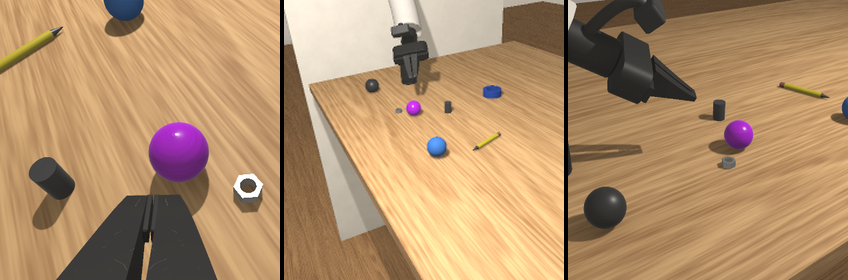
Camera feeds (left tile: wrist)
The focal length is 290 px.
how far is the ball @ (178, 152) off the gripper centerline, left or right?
Right: 0.4 inches

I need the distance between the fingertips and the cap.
About 4.3 inches

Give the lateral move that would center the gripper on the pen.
Left: 6.2 inches

